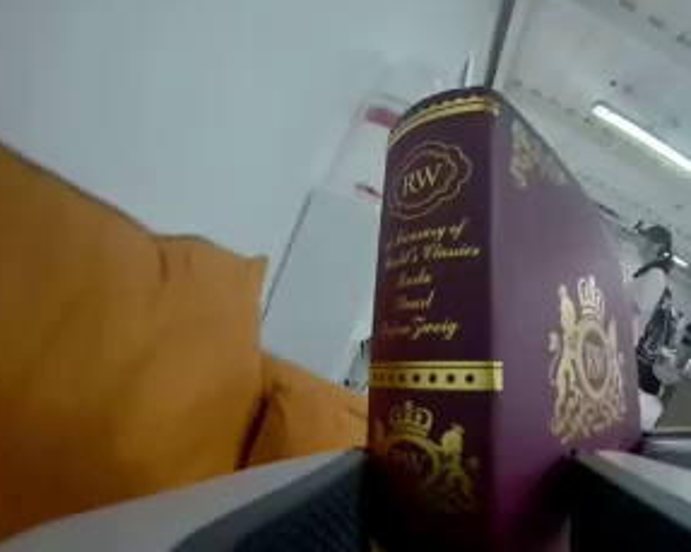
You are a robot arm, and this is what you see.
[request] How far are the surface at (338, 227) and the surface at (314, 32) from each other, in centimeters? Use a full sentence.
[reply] Taking depth into account, the surface at (338, 227) and the surface at (314, 32) are 51.3 cm apart.
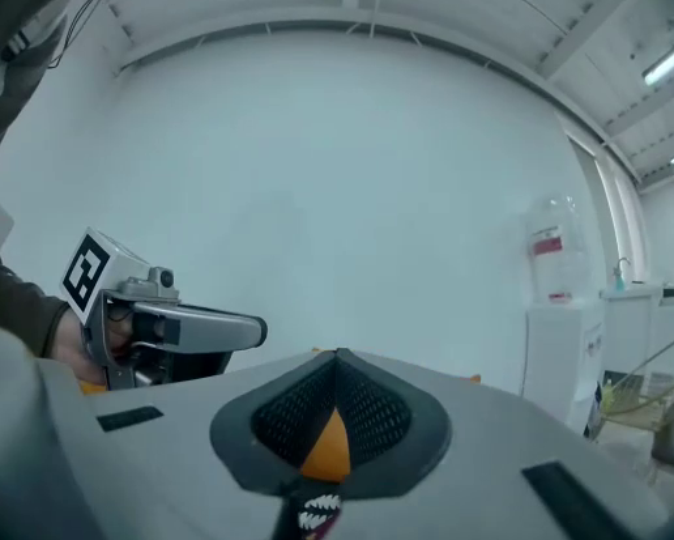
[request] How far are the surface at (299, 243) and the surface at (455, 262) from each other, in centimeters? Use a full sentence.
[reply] Taking depth into account, the surface at (299, 243) and the surface at (455, 262) are 61.2 cm apart.
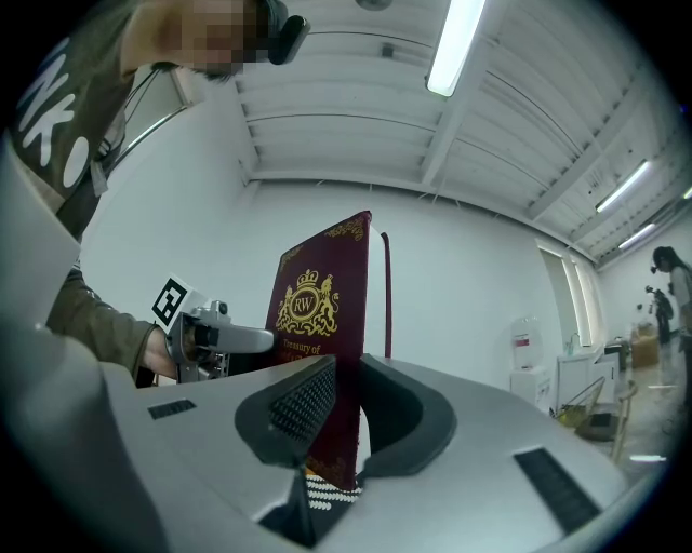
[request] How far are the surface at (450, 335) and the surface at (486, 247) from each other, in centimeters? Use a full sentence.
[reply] Taking depth into account, the surface at (450, 335) and the surface at (486, 247) are 111.9 cm apart.
